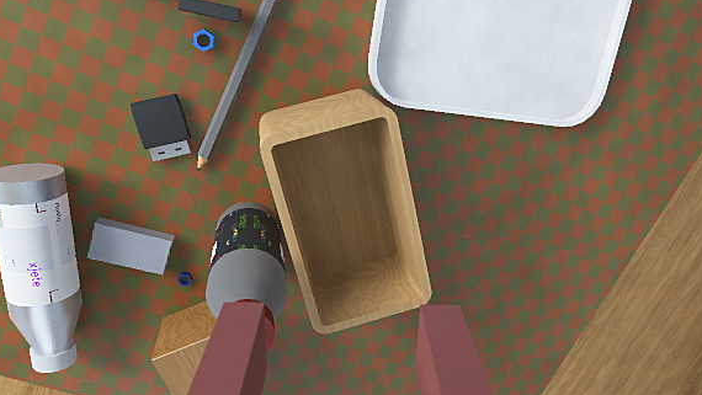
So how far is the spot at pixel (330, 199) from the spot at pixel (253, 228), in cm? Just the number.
7.7

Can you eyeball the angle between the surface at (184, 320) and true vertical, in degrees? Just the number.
0

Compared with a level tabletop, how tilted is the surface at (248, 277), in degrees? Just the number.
69

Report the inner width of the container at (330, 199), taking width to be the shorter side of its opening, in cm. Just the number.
7.3

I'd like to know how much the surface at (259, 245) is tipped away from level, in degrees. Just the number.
90

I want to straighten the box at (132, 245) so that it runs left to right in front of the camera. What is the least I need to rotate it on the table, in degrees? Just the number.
19

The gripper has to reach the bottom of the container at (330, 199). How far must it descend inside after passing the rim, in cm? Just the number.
7.4

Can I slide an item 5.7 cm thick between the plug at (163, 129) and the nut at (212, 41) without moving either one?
No

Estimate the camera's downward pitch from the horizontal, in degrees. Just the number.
69

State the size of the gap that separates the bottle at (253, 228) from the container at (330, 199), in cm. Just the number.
0.6

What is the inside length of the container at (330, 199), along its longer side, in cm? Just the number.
13.1

